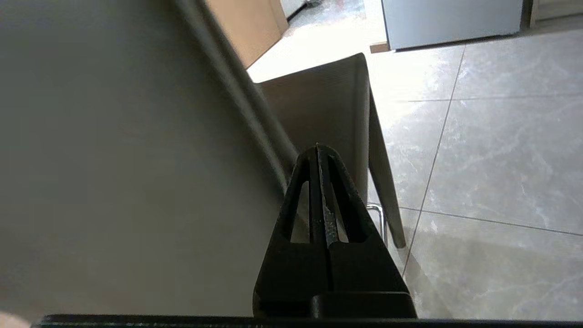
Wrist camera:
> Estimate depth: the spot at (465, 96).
1.13 metres
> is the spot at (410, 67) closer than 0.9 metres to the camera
no
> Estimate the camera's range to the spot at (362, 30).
2.01 metres
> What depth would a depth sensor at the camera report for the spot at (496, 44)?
1.32 metres
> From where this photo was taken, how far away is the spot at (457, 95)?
1.15 metres
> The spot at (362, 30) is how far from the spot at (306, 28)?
0.66 metres
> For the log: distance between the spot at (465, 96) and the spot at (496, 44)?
0.42 metres
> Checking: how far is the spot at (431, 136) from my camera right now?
1.03 metres
